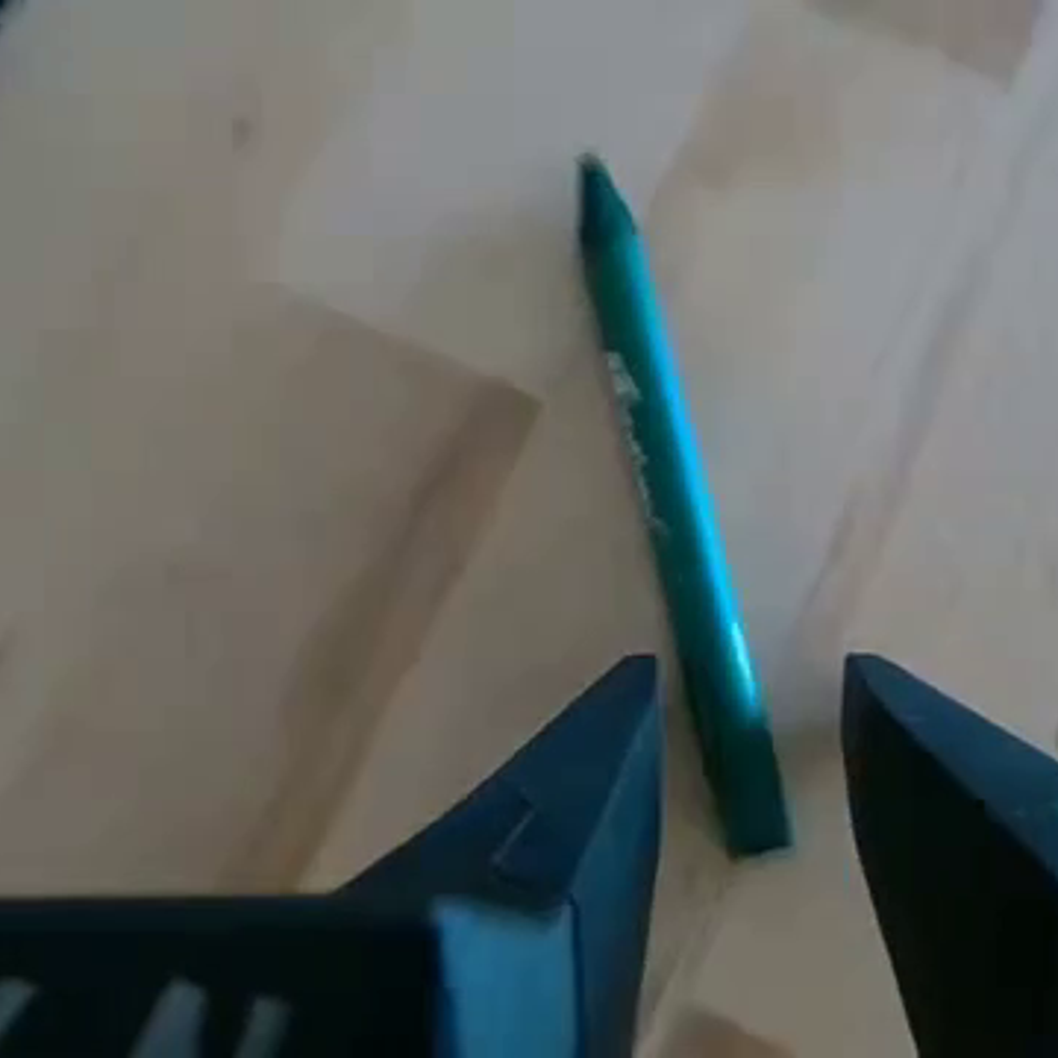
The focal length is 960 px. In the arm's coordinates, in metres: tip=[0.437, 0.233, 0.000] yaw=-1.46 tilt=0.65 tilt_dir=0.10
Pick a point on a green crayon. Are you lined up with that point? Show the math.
Green crayon: pixel (671, 501)
Where the gripper would land if lowered straight down: (765, 692)
Gap right in the image ≈ -0.011 m
Gap up in the image ≈ 0.020 m
Image right, in the arm's axes = (cos(yaw), sin(yaw)) = (cos(-1.46), sin(-1.46)) = (0.111, -0.994)
Image up, in the arm's axes = (-sin(yaw), cos(yaw)) = (0.994, 0.111)
Move = gap right * image right + gap up * image up = -0.011 * (0.111, -0.994) + 0.020 * (0.994, 0.111) = (0.019, 0.013) m
New position = tip + move = (0.437, 0.233) + (0.019, 0.013) = (0.456, 0.246) m
Length of the move = sqrt(0.019^2 + 0.013^2) = 0.023 m
Lined up (within 0.02 m)? 0.023 >= 0.02, so no
